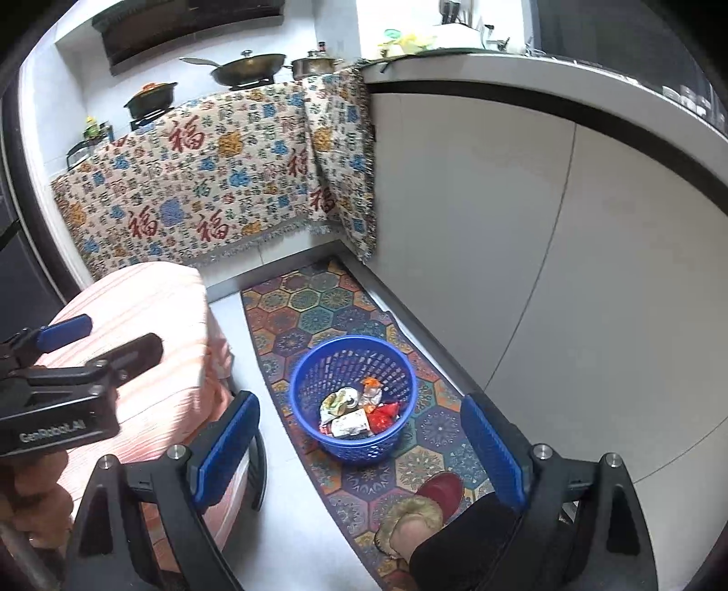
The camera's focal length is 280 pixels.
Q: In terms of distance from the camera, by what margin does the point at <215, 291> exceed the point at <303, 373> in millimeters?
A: approximately 510 mm
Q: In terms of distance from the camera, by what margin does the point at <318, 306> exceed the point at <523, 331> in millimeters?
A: approximately 596 mm
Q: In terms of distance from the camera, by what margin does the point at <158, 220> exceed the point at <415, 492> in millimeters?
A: approximately 182 mm
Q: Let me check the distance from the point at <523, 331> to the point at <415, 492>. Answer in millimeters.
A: approximately 440 mm
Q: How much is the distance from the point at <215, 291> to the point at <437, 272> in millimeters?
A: approximately 904 mm
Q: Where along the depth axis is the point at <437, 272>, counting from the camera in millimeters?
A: approximately 649 mm
